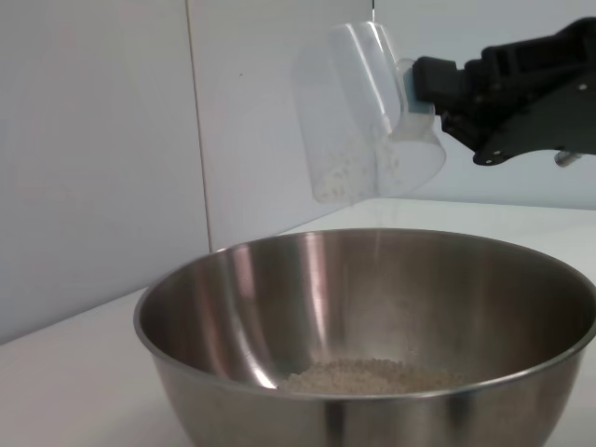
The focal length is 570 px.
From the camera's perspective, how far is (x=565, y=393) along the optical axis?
21.6 cm

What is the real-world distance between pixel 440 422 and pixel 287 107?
593 mm

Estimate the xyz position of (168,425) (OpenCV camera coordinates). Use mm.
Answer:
(-72, 115, 331)

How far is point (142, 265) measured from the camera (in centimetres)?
56.9

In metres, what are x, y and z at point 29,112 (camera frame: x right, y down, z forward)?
(-0.211, -0.092, 0.462)

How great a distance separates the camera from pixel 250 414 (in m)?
0.200

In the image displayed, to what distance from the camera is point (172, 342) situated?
0.947ft

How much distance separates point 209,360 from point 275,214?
16.76 inches

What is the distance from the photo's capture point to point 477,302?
340 millimetres

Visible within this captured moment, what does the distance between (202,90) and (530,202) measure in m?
0.490

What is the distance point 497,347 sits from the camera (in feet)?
1.056

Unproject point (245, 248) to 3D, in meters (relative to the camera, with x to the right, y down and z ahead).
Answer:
(-0.030, 0.014, 0.362)

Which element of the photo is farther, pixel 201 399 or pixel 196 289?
pixel 196 289

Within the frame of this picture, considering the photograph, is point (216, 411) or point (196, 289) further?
point (196, 289)

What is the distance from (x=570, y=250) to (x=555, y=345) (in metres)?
0.368

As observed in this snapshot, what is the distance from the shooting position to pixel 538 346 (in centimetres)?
29.2

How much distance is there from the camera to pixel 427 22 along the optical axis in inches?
33.17

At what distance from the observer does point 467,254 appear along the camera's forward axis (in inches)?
13.82

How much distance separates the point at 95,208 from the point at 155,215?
6.9cm

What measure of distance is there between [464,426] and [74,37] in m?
0.445

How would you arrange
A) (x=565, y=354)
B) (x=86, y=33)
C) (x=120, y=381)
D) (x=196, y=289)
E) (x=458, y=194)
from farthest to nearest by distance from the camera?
(x=458, y=194) → (x=86, y=33) → (x=120, y=381) → (x=196, y=289) → (x=565, y=354)

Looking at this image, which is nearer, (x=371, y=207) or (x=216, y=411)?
(x=216, y=411)

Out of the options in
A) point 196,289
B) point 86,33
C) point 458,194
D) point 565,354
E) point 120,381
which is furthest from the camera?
point 458,194
